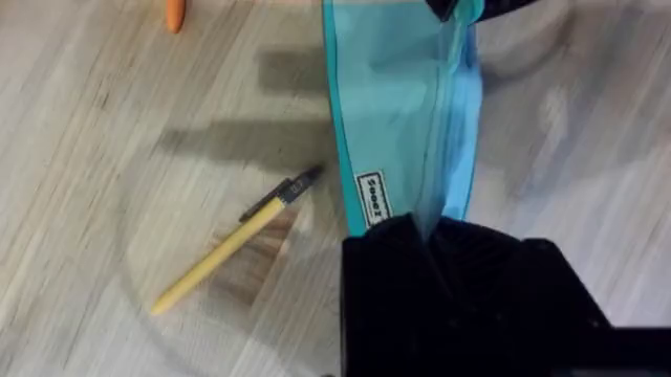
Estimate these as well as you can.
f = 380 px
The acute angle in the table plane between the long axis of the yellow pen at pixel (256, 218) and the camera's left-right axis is 41 degrees.
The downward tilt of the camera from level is 84 degrees.
